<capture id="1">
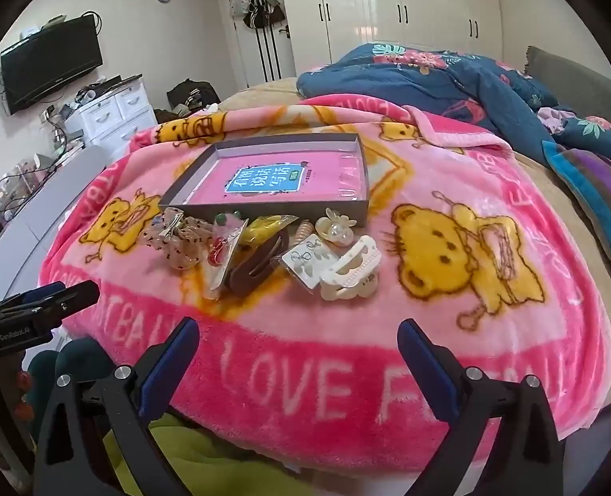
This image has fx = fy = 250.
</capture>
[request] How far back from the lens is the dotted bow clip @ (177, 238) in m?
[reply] 0.262 m, roughly.
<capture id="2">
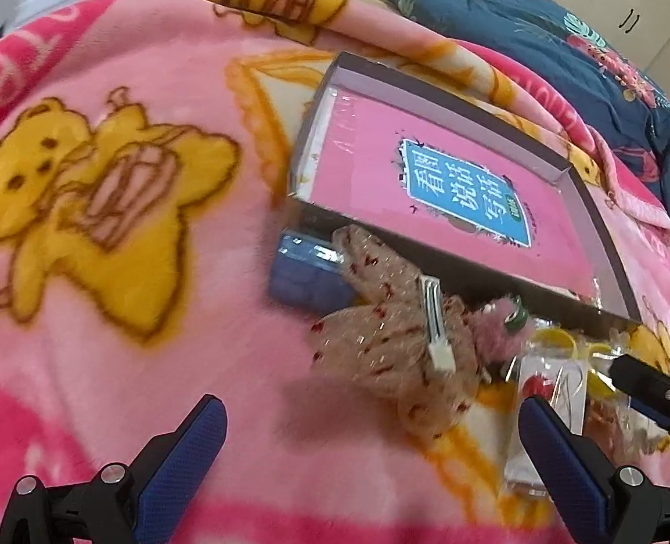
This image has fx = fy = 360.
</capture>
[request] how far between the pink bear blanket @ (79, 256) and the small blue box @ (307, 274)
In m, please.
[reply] ~0.116 m
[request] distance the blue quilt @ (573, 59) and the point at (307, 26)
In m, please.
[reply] It's about 0.475 m.
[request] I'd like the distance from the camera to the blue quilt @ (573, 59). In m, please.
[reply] Looks like 0.457 m.
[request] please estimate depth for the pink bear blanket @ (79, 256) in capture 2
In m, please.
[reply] Somewhere near 0.143 m.
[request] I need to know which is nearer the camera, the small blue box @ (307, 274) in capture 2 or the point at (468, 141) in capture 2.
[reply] The small blue box @ (307, 274) in capture 2 is nearer.
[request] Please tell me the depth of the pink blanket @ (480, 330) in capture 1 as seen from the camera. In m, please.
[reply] 0.180 m from the camera.
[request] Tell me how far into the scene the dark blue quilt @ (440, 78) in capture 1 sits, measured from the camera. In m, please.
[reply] I'd estimate 0.471 m.
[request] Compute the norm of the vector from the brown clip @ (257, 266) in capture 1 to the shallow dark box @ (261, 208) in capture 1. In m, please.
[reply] Roughly 0.082 m in a straight line.
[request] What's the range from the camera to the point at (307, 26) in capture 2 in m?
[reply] 0.369 m.
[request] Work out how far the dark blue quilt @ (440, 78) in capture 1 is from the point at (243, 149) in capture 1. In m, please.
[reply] 0.560 m
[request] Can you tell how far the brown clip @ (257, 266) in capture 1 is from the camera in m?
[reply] I'd estimate 0.251 m.
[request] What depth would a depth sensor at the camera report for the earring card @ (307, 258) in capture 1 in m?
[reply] 0.231 m from the camera.
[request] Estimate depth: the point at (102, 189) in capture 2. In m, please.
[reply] 0.176 m, roughly.
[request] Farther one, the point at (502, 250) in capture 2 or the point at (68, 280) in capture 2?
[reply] I'd go with the point at (502, 250) in capture 2.
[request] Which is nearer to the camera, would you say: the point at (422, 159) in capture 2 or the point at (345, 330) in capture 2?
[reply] The point at (345, 330) in capture 2 sits closer.
